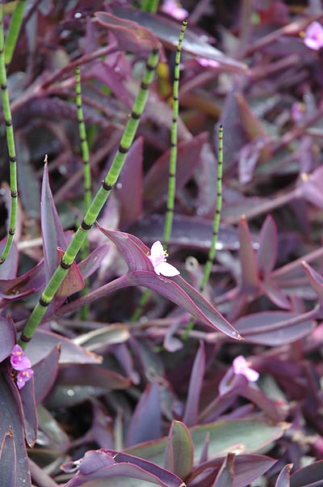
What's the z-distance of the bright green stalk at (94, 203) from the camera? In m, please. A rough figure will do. 0.70 m
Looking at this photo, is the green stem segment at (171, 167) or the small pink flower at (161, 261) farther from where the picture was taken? the green stem segment
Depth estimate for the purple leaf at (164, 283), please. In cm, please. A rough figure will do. 73 cm
